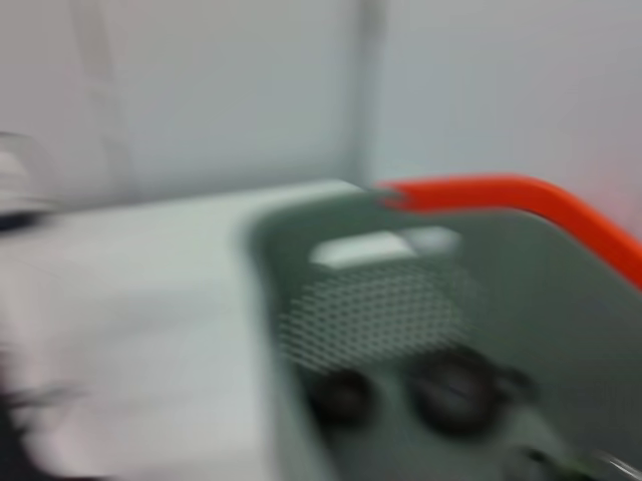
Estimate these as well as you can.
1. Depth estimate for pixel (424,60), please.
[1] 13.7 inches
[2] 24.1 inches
2
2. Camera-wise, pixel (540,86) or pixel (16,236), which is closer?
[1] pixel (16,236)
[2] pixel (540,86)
2
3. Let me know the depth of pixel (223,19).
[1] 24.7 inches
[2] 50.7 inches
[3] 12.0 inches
1
